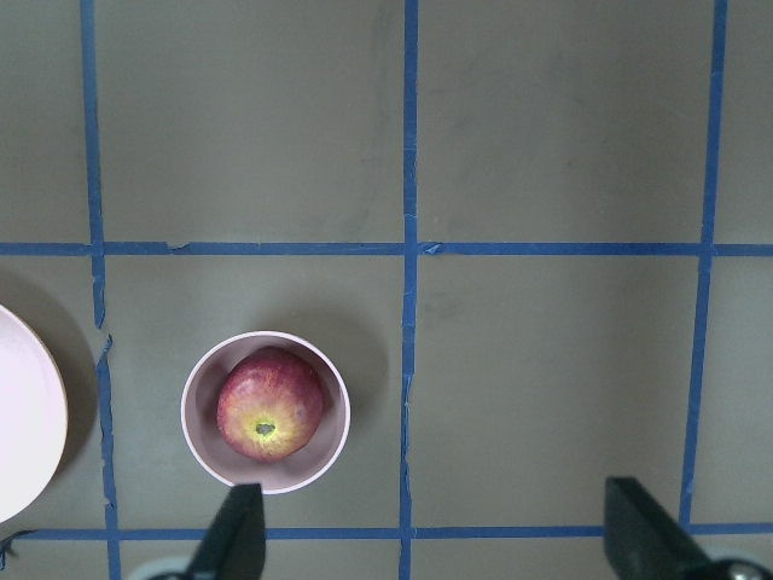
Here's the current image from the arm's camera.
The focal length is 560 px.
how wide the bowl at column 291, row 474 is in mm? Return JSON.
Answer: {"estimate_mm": 120}
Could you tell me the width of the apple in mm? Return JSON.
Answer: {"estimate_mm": 71}
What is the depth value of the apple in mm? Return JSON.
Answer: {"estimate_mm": 382}
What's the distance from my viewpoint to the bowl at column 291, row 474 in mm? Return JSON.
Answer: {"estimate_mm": 420}
